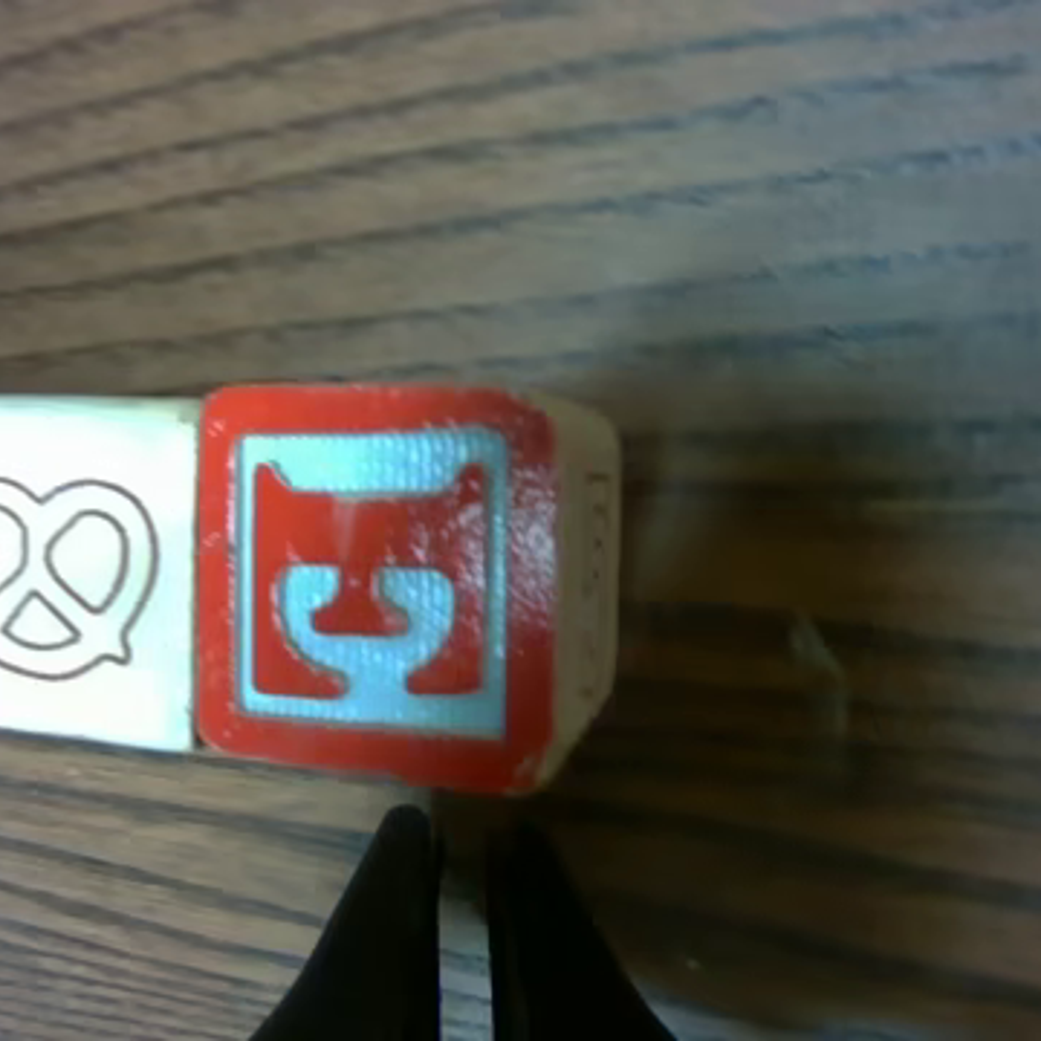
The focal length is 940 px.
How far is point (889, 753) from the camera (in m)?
0.090
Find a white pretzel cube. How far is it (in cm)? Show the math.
Pixel: (53, 478)
Endpoints: (46, 733), (53, 400)
Size in pixels = √((53 - 46)² + (733 - 400)²) = 333 px
Physical size ≈ 2.9 cm
Distance = focal length × physical size / size in pixels = 940 × 2.9 / 333 = 8.2 cm
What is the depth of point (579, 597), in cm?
7.7
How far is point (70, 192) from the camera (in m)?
0.113
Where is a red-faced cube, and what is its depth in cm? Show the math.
Pixel: (406, 504)
Endpoints: (402, 780), (411, 390)
Size in pixels = √((411 - 402)² + (780 - 390)²) = 390 px
Physical size ≈ 3.0 cm
Distance = focal length × physical size / size in pixels = 940 × 3.0 / 390 = 7.2 cm
